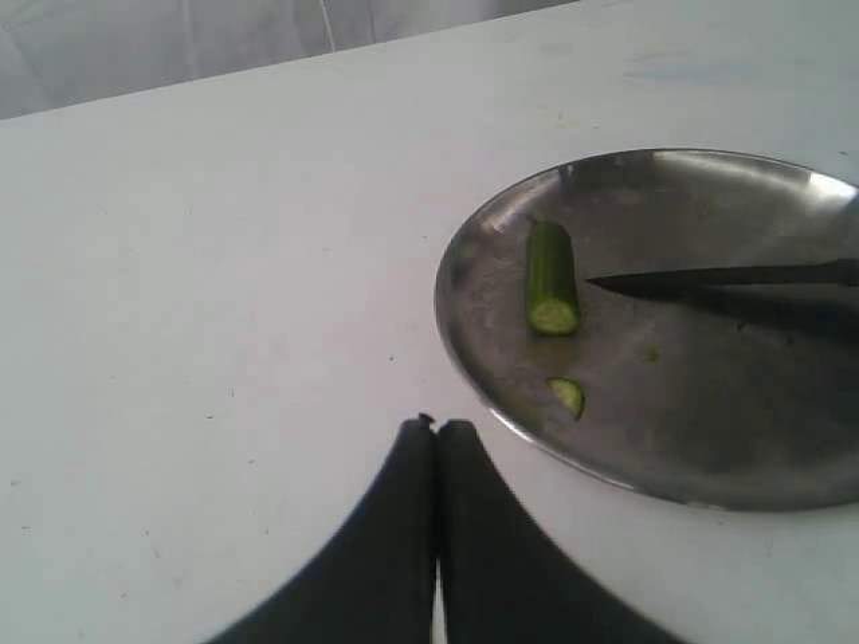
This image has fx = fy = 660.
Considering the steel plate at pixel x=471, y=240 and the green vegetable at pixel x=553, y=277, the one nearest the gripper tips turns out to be the green vegetable.
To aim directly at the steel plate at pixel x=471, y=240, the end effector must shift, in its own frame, down.
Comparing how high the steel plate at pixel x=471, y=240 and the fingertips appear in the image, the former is higher.
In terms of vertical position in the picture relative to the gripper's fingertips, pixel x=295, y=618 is further down.
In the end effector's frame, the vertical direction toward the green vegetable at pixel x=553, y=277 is down.
